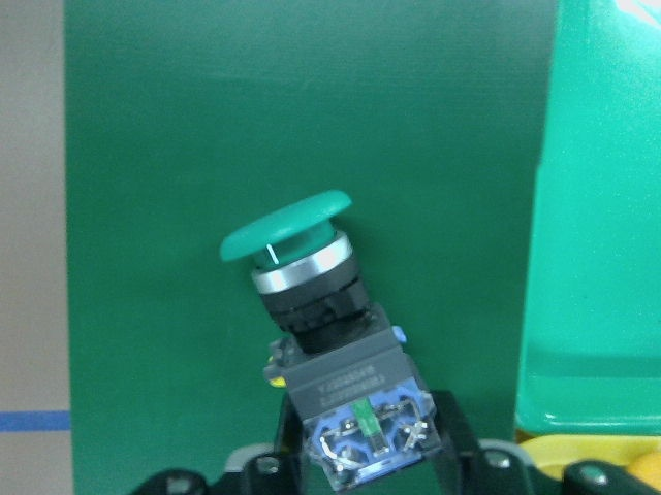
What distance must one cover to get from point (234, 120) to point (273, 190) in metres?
0.02

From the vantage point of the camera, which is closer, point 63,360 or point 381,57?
point 381,57

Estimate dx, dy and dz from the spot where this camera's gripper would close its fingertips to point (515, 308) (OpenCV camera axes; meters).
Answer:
(0.049, -0.037, 0.000)

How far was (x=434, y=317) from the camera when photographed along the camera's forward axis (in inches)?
6.27

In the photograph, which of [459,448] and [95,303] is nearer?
[459,448]

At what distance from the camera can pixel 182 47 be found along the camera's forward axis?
144 mm

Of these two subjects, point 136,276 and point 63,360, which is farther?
point 63,360

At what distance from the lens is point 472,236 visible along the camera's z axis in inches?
6.16

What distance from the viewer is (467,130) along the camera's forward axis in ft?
0.50

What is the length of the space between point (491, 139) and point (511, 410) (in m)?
0.09

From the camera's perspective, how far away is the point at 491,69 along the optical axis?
150 millimetres

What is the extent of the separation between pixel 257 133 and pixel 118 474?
0.12 metres

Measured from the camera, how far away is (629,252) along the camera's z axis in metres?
0.23

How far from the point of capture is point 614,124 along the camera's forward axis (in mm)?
226

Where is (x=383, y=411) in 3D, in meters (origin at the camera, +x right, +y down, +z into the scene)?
(0.014, 0.045, 0.133)

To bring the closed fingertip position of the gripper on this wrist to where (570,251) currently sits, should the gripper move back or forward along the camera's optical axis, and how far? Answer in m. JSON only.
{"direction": "forward", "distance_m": 0.073}

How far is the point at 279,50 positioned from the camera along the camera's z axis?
5.76 inches

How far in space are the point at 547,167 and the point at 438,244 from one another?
105 millimetres

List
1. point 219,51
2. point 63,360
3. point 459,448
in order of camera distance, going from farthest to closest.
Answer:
point 63,360 > point 219,51 > point 459,448

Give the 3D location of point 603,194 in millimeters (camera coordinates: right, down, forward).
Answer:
(130, -26, 231)

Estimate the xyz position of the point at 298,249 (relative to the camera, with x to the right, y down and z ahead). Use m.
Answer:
(-0.009, 0.000, 0.131)

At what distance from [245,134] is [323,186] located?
29 mm

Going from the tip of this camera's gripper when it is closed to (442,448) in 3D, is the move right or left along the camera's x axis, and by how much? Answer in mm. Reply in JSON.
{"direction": "right", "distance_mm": 19}

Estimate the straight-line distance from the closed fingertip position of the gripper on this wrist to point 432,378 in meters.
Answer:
0.03

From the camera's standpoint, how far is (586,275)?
23.5 cm

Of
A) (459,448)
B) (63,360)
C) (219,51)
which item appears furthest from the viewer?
(63,360)

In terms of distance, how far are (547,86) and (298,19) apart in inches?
3.18
